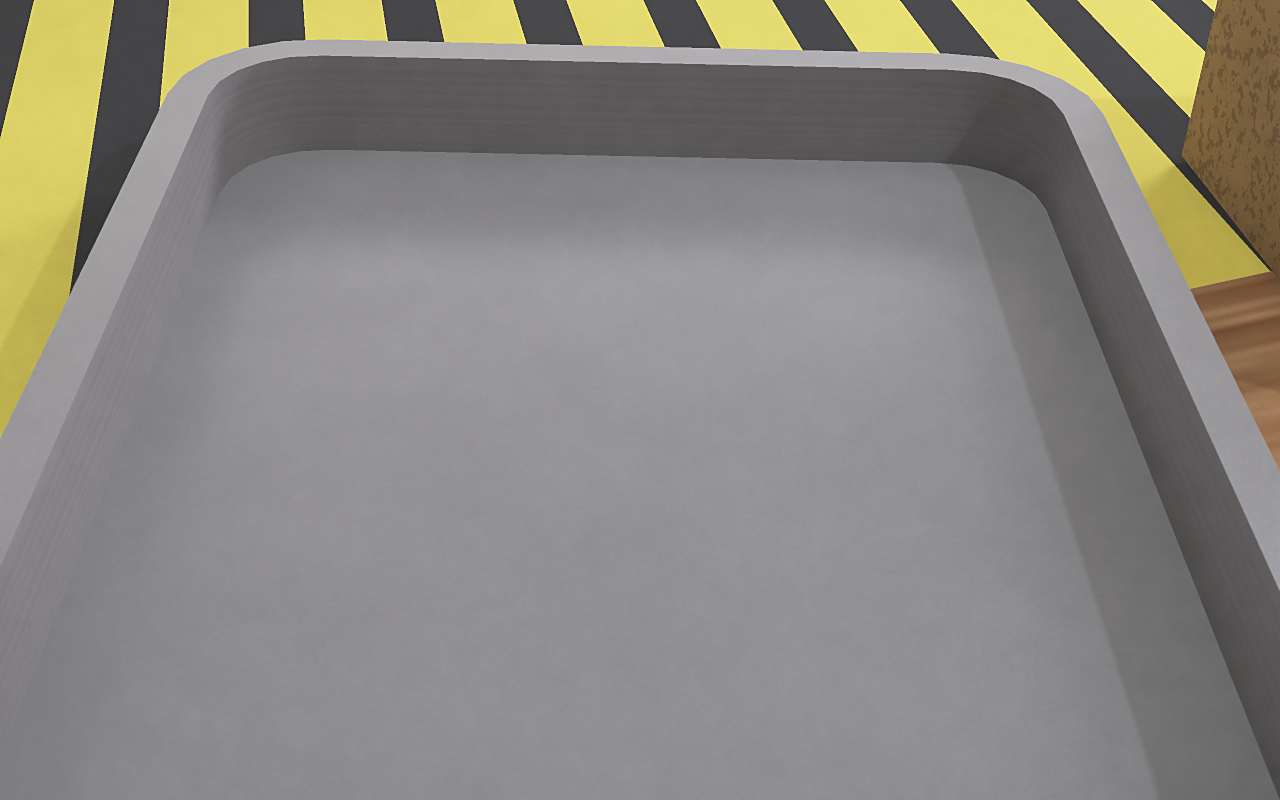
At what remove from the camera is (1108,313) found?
0.959 ft

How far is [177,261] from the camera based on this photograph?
0.983 ft

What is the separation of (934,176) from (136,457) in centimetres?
16.4

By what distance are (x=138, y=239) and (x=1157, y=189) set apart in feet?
0.646

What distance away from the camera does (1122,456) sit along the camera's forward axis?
0.272m

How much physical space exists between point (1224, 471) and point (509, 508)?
3.95 inches

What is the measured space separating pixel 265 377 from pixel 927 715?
0.398 ft

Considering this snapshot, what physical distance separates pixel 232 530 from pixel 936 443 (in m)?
0.107

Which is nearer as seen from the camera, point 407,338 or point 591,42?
point 407,338

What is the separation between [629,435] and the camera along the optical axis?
10.73 inches

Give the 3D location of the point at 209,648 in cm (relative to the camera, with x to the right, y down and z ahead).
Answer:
(-5.7, 3.3, 23.2)

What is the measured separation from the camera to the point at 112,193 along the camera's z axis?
0.337m

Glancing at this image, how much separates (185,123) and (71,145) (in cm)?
5.4

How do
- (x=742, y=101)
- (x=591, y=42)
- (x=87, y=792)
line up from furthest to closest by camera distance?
(x=591, y=42) > (x=742, y=101) > (x=87, y=792)

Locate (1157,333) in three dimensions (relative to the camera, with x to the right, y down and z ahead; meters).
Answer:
(0.079, -0.010, 0.266)

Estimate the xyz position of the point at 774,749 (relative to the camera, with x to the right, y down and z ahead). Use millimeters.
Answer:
(17, 44, 220)

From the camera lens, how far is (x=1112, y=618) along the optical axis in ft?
0.792

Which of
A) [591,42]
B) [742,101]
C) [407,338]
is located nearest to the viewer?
[407,338]

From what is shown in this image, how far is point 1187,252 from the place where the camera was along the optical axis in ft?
1.082

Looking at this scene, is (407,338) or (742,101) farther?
(742,101)

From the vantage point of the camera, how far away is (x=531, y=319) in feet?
0.980

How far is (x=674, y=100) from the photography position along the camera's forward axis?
341mm

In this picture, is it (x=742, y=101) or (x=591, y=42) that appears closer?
(x=742, y=101)
